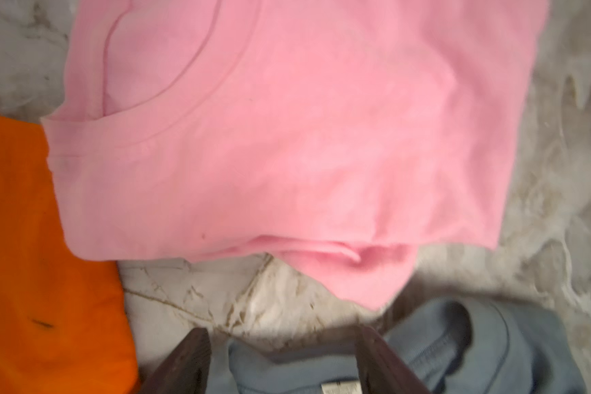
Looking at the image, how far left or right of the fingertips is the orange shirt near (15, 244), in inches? About 6.2 inches left.
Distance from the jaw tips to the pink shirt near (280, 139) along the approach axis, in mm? It's 64 millimeters.
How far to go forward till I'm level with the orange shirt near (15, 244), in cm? 4.7 centimeters.
